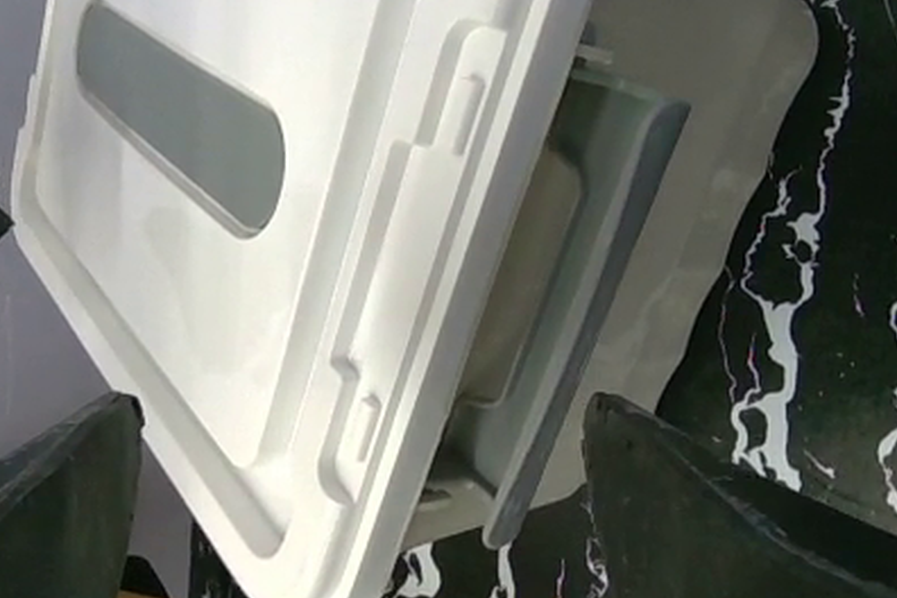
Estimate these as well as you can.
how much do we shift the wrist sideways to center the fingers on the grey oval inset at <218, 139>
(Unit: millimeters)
About 42 mm left.

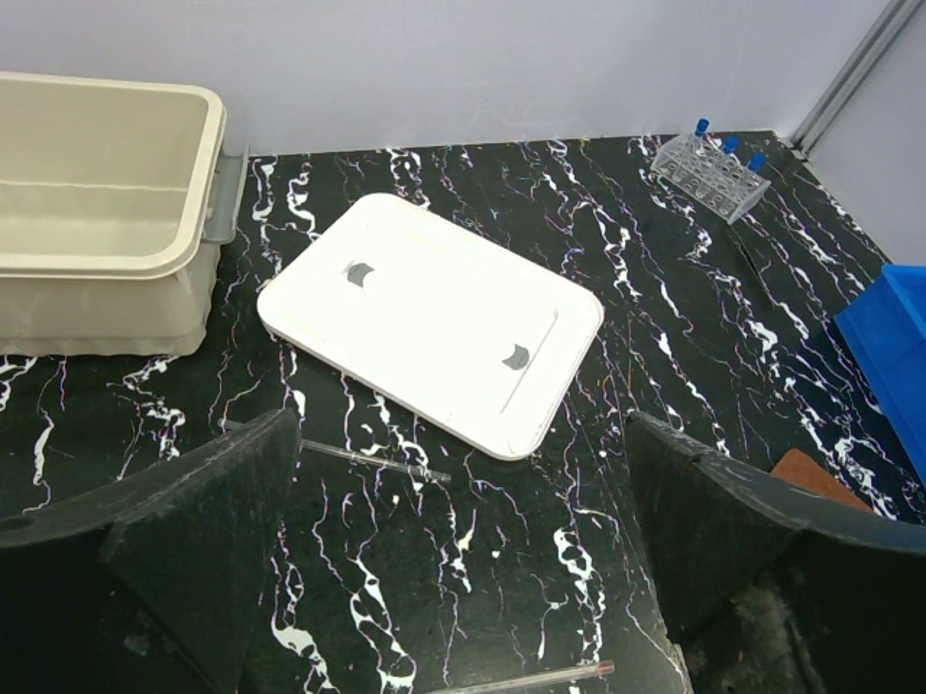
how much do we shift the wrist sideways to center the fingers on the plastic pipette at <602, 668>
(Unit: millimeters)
About 102 mm right.

